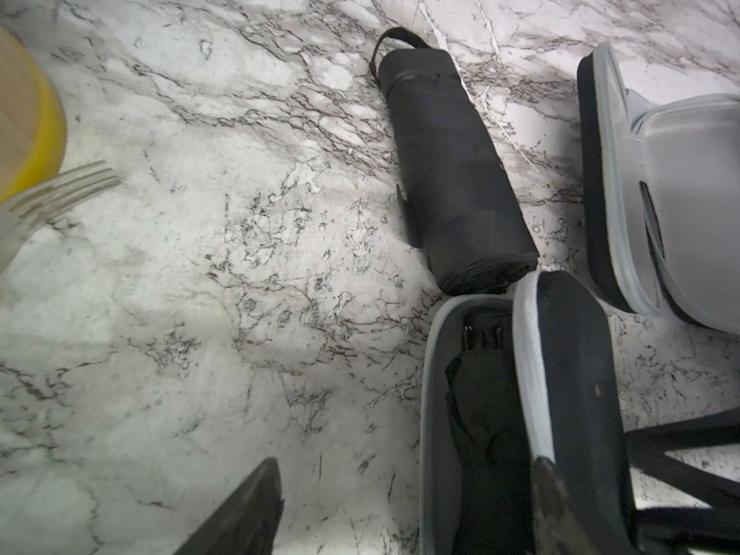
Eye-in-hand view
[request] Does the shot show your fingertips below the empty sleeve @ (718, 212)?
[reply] Yes.
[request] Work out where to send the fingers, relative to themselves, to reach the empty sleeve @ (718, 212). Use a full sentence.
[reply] Your fingertips get to the empty sleeve @ (718, 212) if you move the hand 24.6 centimeters to the right, 1.8 centimeters up and 19.1 centimeters forward.
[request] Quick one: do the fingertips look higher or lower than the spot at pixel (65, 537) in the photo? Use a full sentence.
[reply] The fingertips are higher in the photo.
